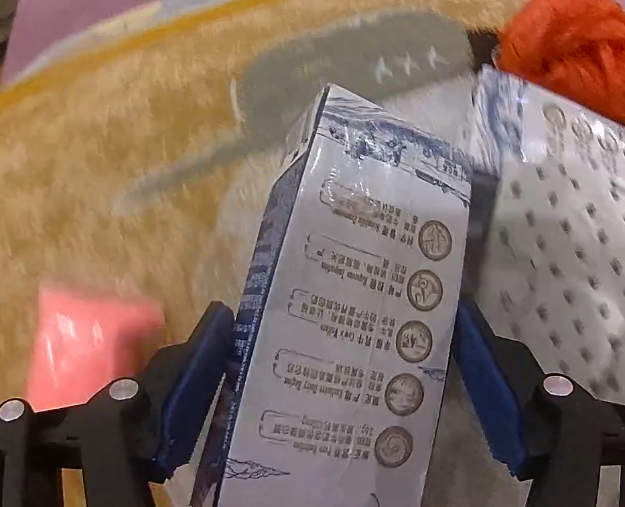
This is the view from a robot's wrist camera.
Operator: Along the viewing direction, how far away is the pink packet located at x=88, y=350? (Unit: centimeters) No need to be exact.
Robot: 12
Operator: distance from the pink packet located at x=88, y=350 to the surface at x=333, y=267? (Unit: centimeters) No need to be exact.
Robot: 9
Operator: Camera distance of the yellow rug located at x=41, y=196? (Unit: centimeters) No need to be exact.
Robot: 17
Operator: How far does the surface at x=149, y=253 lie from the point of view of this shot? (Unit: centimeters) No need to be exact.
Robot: 16
